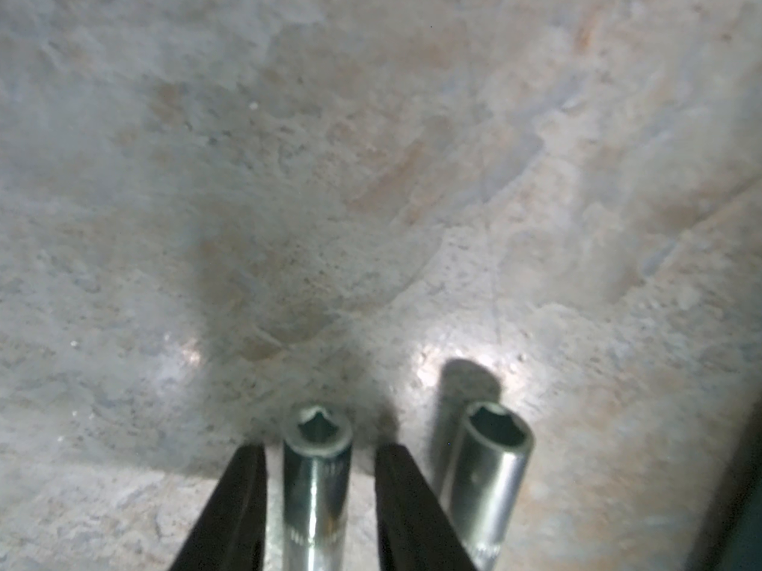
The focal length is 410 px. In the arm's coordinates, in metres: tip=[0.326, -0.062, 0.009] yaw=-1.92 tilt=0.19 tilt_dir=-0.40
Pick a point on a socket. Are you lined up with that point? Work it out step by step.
Socket: at (316, 499)
Where the gripper would land: (321, 465)
Offset right in the picture ≈ -0.001 m
Offset up in the picture ≈ 0.003 m
Picture right, in the arm's axes = (cos(yaw), sin(yaw)) = (cos(-1.92), sin(-1.92)) = (-0.342, -0.940)
Picture up, in the arm's axes = (-sin(yaw), cos(yaw)) = (0.940, -0.342)
Move = offset right × picture right + offset up × picture up = -0.001 × (-0.342, -0.940) + 0.003 × (0.940, -0.342) = (0.003, 0.000) m
New position = tip + move = (0.326, -0.062) + (0.003, 0.000) = (0.329, -0.062) m
Distance to move = √(0.003² + 0.000²) = 0.003 m
Lined up (within 0.02 m)? 0.003 < 0.02, so yes
